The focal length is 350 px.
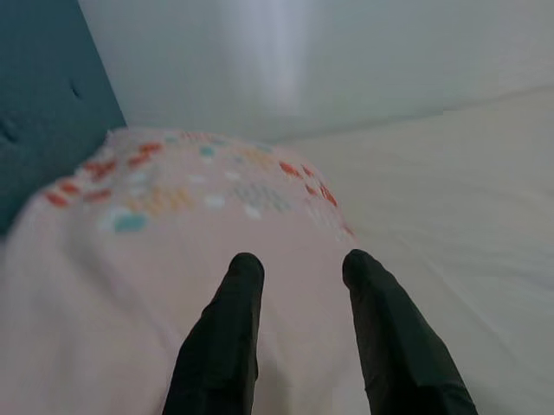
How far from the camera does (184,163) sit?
37.5 centimetres

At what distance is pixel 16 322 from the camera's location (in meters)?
0.17

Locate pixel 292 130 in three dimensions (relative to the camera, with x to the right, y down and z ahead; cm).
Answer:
(3.1, -18.0, 85.0)

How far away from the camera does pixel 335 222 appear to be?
34.1 centimetres

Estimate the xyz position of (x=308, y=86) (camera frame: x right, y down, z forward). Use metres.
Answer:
(0.068, -0.273, 0.815)

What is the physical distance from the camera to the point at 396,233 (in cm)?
52.2

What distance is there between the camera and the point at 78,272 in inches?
8.14

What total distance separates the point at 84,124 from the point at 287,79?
452 millimetres

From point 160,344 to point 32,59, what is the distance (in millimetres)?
390

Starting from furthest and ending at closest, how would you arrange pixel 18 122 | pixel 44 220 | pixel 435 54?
1. pixel 435 54
2. pixel 18 122
3. pixel 44 220

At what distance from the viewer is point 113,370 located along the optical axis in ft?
0.52

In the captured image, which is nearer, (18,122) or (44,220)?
(44,220)

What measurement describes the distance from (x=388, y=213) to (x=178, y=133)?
339 mm

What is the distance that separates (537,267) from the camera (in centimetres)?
43.0

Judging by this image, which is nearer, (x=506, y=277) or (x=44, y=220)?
(x=44, y=220)

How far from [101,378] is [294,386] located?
8.9 centimetres

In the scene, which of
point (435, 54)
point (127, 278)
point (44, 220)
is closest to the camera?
point (127, 278)

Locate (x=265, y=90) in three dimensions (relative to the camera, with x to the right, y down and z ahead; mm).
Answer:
(-31, -259, 798)

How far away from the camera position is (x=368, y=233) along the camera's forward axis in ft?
1.73

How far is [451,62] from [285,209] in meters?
0.75

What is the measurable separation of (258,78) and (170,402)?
785mm

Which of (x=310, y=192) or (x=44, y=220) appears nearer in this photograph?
(x=44, y=220)

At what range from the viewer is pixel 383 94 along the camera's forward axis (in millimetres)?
857
